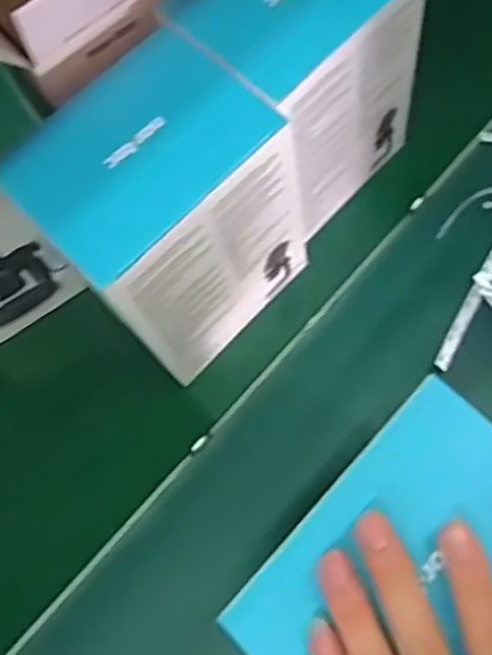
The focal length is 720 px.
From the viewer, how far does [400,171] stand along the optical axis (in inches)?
44.92

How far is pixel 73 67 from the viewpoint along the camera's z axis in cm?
48.9

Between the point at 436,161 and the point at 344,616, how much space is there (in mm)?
923

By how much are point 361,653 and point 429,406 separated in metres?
0.110

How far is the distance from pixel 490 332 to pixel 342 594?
334mm

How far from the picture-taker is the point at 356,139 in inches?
22.55

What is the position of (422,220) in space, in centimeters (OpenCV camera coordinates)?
(15.7, -9.5, 62.4)

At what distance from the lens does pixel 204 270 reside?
48.0 centimetres

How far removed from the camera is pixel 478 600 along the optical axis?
0.311 metres

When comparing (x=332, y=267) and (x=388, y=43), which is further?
(x=332, y=267)

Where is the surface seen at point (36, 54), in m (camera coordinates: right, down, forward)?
(-0.131, -0.171, 0.443)

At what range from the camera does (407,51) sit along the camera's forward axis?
503 millimetres

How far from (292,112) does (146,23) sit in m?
0.124

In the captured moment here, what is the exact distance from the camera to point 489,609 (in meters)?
0.310

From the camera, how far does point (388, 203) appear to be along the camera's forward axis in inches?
46.06

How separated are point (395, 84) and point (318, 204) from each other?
118mm

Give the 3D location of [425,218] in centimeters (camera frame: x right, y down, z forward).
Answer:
(16.0, -9.7, 62.4)

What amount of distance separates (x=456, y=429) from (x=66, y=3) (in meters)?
0.336

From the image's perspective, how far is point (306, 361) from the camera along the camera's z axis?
1.952ft
